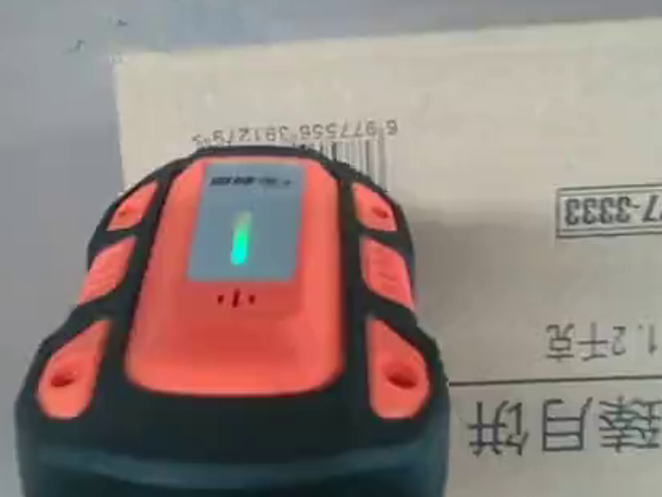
- the spot at (x=363, y=13) observed depth: 40.0 cm
- printed barcode position in the image: (x=297, y=135)
- depth of the spot at (x=484, y=10): 40.0 cm
